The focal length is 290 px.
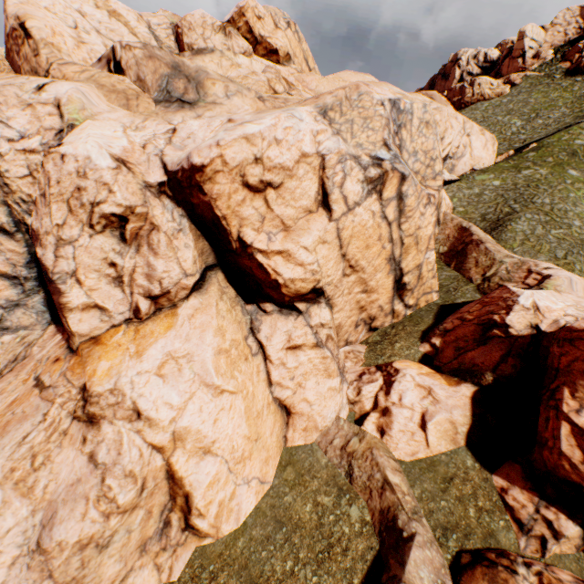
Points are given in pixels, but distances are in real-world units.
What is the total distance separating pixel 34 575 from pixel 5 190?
59.2ft

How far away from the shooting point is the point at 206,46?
29.1 m

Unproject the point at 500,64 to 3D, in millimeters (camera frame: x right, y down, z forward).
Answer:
(50029, -54627, 70062)

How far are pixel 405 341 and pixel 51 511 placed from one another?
1995 centimetres

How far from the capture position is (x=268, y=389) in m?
16.1

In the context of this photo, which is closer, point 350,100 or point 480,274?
point 350,100

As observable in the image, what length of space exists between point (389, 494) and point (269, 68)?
33070 millimetres

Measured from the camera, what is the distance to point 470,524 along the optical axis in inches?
475

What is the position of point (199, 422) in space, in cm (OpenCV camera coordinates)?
(-409, 578, 1288)

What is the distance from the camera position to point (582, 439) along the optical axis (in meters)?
11.6

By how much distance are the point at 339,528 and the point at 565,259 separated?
26069 mm

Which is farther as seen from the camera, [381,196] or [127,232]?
[381,196]

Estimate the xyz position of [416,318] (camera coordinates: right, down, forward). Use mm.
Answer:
(9544, 1993, 22375)

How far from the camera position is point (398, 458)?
14547 mm

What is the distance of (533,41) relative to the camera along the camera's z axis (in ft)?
210

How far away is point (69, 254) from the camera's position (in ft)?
46.2

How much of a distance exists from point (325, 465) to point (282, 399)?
3.84 m

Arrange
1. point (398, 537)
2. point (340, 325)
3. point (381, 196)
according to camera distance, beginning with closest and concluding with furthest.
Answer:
point (398, 537)
point (381, 196)
point (340, 325)

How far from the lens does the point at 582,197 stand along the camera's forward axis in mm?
28094

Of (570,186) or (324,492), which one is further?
(570,186)

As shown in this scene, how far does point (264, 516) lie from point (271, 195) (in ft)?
48.6

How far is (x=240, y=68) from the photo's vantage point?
25078 mm

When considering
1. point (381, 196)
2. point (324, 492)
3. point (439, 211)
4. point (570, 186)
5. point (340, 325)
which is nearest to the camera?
point (324, 492)
